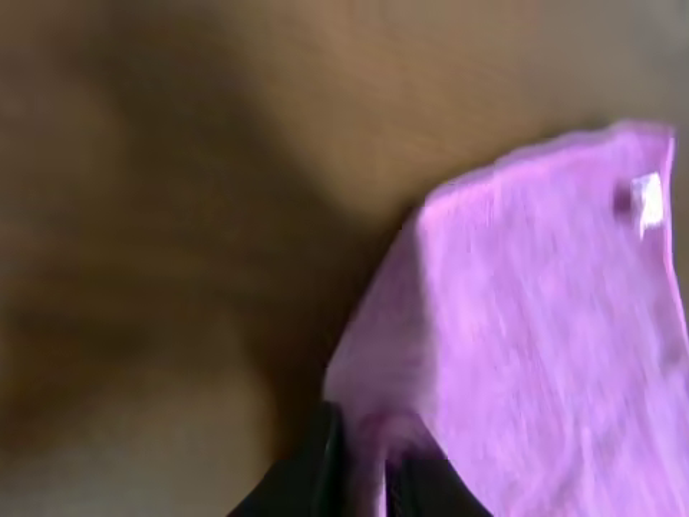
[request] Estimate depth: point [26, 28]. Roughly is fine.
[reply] 12 cm from the camera.
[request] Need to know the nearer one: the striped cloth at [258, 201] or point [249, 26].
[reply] I don't see any striped cloth in this image.
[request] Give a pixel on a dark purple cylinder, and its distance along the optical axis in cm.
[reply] I don't see the dark purple cylinder anywhere in the frame.
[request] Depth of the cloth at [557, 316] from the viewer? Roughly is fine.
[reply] Roughly 23 cm from the viewpoint.
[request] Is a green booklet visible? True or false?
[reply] False
